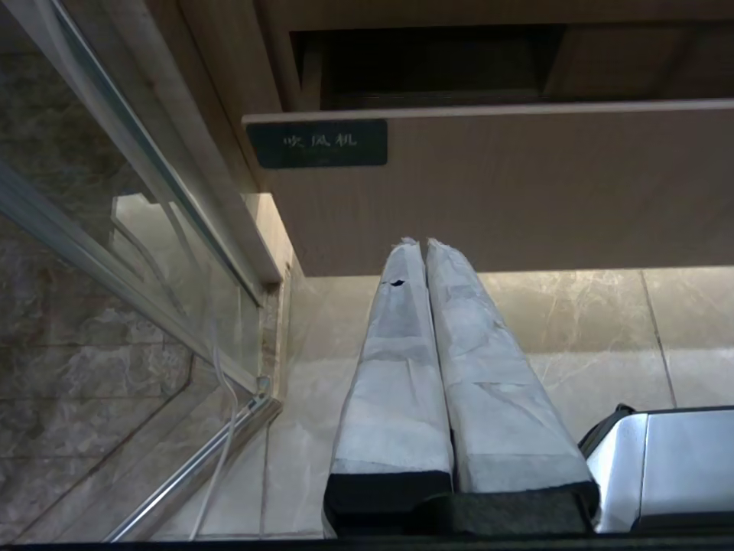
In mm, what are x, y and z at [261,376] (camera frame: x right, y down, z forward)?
(-148, 141, 685)

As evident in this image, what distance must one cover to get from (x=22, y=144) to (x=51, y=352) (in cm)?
56.9

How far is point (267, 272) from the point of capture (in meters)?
0.725

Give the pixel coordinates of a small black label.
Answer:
(323, 143)

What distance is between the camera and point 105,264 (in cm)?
33.0

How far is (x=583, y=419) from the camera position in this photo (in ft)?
2.316

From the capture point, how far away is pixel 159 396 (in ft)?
2.275

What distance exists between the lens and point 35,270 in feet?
2.610

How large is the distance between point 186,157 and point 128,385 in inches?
15.33

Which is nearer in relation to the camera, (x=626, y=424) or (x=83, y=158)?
(x=83, y=158)

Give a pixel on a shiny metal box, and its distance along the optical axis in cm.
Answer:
(731,460), 40.5 cm

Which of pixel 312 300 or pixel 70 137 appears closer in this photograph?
pixel 70 137

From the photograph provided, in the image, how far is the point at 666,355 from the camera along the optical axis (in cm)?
73.6

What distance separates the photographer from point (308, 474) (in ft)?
2.254

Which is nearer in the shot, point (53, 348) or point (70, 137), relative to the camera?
point (70, 137)

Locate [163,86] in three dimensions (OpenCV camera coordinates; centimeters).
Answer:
(-16.5, -15.2, 40.4)

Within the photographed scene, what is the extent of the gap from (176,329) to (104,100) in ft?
0.623

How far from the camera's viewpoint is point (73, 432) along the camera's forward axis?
669 mm

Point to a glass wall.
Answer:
(4, 229)

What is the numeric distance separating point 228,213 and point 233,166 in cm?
6.6
